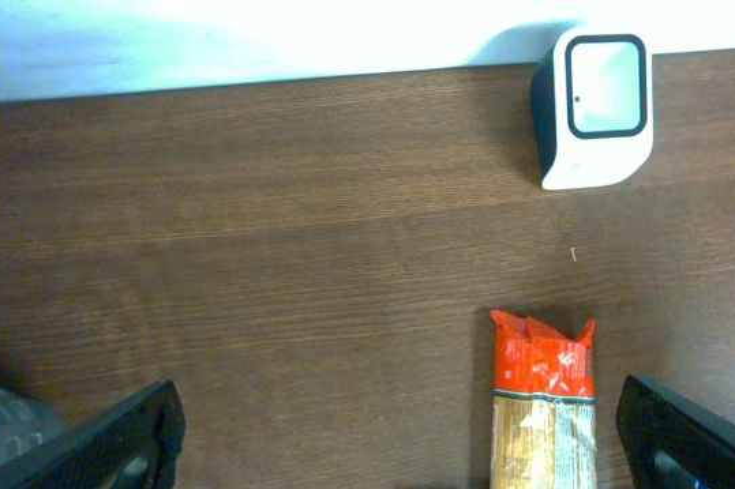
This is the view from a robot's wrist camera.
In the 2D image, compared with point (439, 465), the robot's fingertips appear higher.
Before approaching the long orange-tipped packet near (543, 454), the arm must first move 109 millimetres to the right and 226 millimetres down.
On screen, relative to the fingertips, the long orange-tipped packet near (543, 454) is lower.
